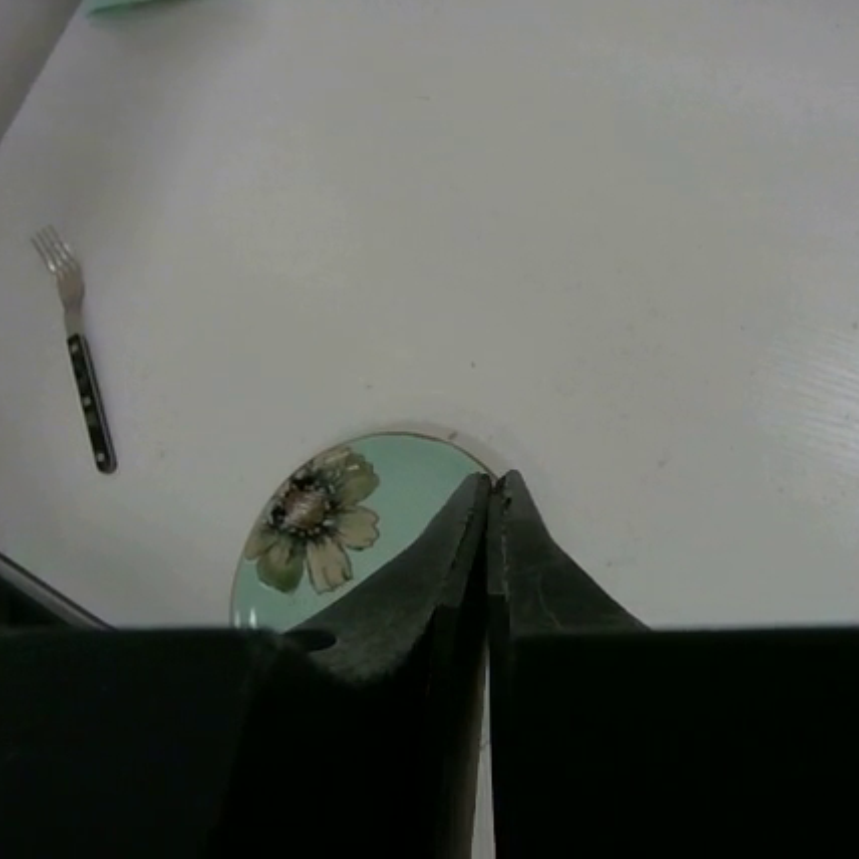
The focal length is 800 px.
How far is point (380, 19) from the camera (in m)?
0.599
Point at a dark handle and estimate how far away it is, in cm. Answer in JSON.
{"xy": [83, 366], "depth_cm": 58.6}
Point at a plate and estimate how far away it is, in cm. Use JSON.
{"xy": [354, 506], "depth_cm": 48.5}
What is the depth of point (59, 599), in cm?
54.6
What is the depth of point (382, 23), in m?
0.597
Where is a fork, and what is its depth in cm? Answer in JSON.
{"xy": [57, 255], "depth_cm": 63.3}
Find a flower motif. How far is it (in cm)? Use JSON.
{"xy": [314, 522], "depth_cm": 48.7}
